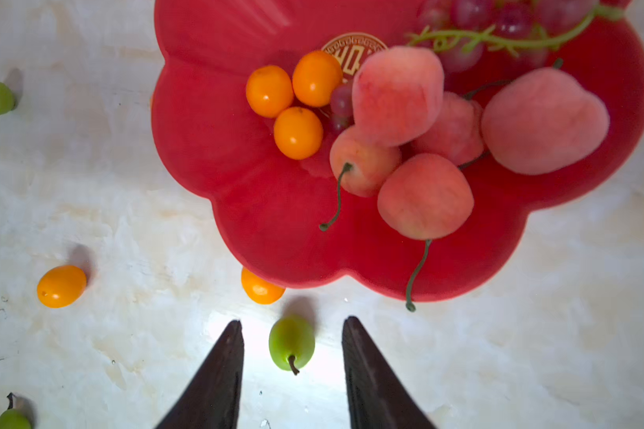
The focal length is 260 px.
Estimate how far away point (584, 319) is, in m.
0.154
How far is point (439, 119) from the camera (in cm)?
13.4
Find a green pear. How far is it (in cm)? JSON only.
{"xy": [291, 343], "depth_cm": 16.8}
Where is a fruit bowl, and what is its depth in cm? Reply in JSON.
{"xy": [210, 141], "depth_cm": 17.9}
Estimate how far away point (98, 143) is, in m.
0.242
